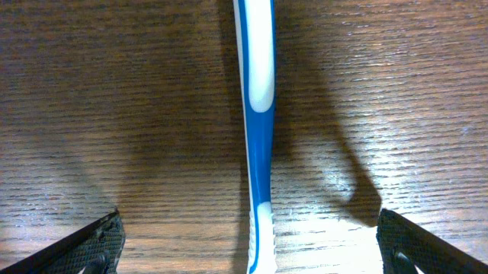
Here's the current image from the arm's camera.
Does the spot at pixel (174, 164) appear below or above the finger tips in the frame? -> above
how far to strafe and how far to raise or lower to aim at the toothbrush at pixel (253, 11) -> right by 0.003 metres, up by 0.074 metres
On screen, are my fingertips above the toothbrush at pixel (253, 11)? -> no
